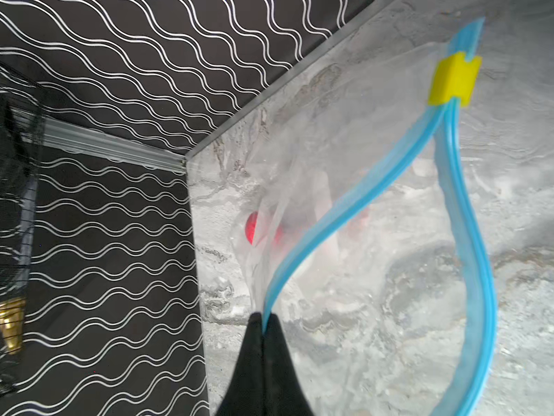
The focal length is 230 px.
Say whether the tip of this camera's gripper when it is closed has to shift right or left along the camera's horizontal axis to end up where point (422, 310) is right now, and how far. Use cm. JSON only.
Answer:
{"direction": "right", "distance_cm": 16.8}

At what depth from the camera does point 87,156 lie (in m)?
0.472

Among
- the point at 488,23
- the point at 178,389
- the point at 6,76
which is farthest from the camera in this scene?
the point at 178,389

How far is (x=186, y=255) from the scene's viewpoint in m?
0.587

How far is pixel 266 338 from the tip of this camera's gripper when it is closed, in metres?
0.018

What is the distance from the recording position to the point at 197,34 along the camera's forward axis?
342 mm

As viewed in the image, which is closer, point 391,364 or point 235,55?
point 391,364

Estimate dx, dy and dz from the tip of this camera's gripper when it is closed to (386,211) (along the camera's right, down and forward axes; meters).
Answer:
(0.144, -0.042, 0.207)

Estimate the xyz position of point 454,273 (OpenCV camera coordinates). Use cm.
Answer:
(18.9, 6.5, 26.1)

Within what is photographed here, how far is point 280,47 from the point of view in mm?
393

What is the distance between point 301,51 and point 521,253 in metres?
0.396

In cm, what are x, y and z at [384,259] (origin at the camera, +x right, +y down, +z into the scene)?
(13.4, 5.9, 30.1)

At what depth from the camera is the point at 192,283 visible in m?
0.578

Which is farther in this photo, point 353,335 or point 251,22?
point 251,22

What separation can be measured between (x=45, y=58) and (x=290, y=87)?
37.8cm

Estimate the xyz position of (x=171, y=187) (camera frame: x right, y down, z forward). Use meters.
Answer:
(-0.286, -0.053, 0.610)

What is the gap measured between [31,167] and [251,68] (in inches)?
14.78

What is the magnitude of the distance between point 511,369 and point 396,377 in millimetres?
104

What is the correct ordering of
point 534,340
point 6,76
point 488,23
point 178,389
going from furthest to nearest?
point 178,389 → point 6,76 → point 488,23 → point 534,340

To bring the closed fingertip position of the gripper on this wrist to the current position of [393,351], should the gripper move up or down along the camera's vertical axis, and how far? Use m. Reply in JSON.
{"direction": "down", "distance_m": 0.112}

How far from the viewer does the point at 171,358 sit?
1.619ft

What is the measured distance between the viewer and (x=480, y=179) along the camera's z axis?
252 mm

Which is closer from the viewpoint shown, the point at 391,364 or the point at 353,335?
the point at 391,364

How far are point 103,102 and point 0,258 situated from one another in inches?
11.14

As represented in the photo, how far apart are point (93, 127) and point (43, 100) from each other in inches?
3.60

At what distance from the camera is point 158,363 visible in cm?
47.2

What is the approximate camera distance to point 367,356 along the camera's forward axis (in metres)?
0.307
